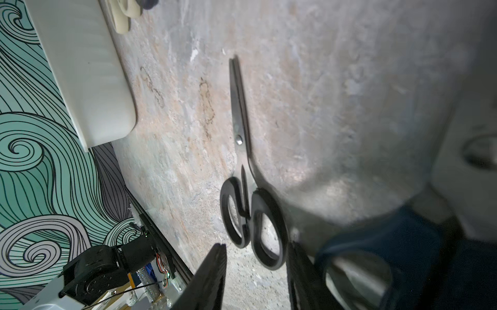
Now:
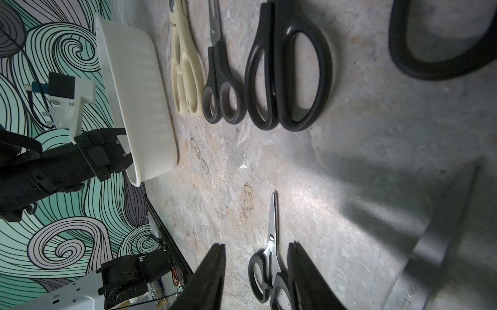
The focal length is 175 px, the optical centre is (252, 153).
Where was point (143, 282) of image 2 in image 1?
[120, 271]
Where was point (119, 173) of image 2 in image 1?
[91, 163]
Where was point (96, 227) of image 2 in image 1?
[70, 226]
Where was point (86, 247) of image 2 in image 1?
[62, 249]
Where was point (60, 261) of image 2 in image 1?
[31, 266]
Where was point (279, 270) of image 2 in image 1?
[255, 188]
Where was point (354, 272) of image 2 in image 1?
[371, 117]
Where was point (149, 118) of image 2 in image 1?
[83, 50]
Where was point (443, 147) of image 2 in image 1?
out of view
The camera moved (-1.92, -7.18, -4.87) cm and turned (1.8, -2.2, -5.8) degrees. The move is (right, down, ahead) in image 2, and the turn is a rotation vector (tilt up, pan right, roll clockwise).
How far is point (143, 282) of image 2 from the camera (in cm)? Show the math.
Match in image 1: (120, 271)
Lens distortion: small, but non-square pixels can throw off triangulation
Depth by eye ≈ 41.9 cm
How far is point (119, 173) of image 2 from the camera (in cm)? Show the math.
Match in image 1: (91, 163)
Lens distortion: small
Without the rotation = (91, 163) rotated by (-1.8, 2.2, 5.8) degrees = (102, 153)
Parallax in y = 153 - 173 = -20 px
Pixels from centre = 153 - 153 = 0 px
Depth = (focal length × move down - pixels from centre × move ahead) / parallax = (175 × (-7.18) - 0 × (-4.87)) / (-20) = (-1256.5 - 0) / (-20) = -1256.5 / (-20) = 62.8 cm
